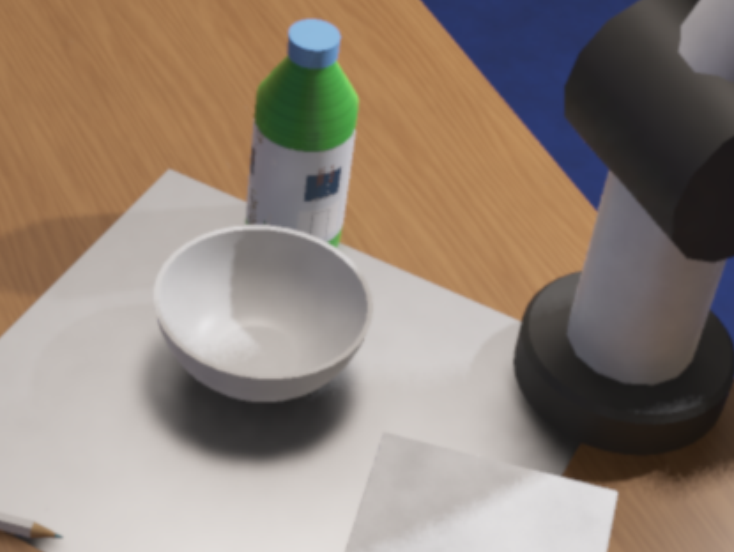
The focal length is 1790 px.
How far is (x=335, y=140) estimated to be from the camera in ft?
3.488

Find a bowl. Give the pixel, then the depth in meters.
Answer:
(262,312), 1.081 meters

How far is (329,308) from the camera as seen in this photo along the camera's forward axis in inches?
42.10

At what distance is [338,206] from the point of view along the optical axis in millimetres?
1109

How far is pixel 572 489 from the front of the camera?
0.922 m

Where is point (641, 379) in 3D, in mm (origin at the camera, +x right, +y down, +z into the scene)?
(158, 60, 1029)

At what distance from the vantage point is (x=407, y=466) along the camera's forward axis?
92.1 centimetres

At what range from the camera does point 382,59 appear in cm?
129.4

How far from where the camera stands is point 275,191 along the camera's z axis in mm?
1087

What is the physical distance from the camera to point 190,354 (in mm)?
987

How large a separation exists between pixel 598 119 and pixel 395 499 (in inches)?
8.91

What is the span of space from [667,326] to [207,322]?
10.68 inches

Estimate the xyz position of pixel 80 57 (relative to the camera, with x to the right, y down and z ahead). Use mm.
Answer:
(-201, -153, 1256)
